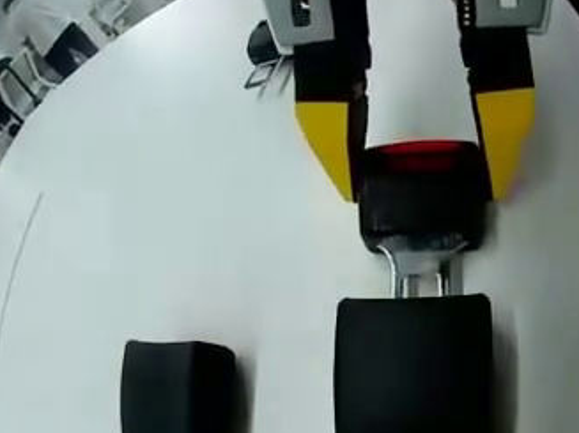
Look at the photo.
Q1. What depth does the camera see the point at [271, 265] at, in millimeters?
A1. 173

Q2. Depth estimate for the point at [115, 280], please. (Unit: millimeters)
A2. 225

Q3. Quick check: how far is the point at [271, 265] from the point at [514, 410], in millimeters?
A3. 120

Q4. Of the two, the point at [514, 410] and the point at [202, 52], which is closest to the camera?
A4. point at [514, 410]

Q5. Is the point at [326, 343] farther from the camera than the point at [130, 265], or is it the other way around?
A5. point at [130, 265]

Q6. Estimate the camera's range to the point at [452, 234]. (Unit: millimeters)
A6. 128

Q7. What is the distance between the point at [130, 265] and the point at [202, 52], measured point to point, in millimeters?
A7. 226

